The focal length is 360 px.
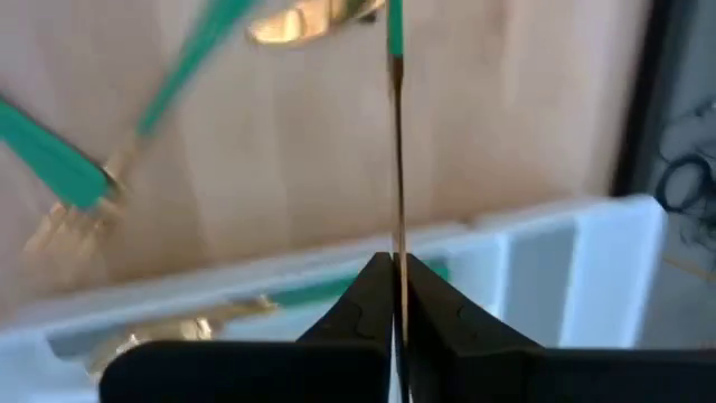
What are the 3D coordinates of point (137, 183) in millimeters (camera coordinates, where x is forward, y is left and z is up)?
(178, 110, 10)

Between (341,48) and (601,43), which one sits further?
(601,43)

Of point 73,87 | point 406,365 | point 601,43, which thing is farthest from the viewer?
point 601,43

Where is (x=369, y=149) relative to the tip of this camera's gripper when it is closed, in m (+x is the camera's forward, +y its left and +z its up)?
(0.103, 0.004, 0.050)

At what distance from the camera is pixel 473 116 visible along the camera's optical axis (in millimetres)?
227

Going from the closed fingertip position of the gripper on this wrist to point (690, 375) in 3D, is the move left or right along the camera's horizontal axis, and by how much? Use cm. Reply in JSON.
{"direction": "right", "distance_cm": 2.1}

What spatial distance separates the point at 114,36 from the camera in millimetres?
158

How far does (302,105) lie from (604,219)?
0.774 ft

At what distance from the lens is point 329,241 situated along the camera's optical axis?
22.0 cm

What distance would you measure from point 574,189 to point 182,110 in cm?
26.8

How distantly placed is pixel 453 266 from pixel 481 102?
109 millimetres

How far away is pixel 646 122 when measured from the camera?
25.6cm

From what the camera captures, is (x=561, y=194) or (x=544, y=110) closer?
(x=544, y=110)

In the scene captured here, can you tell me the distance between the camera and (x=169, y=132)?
0.18 m

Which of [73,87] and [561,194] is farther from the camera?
[561,194]

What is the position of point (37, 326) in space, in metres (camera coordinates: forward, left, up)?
(0.157, 0.140, -0.053)

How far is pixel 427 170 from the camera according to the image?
0.748 ft

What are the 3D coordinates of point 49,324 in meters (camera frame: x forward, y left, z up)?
(0.157, 0.135, -0.053)

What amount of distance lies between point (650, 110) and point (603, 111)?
3.0 cm

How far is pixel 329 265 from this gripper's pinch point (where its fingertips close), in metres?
0.08

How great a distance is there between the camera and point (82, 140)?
0.17 m

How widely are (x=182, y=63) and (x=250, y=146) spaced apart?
49 mm

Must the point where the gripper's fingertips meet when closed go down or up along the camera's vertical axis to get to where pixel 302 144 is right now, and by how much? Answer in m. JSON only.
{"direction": "up", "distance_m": 0.051}

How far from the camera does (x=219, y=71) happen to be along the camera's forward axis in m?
0.17

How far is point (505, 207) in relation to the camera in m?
0.26

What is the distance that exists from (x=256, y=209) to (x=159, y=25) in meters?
0.10

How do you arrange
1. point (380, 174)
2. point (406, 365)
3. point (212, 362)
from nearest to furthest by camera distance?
1. point (212, 362)
2. point (406, 365)
3. point (380, 174)
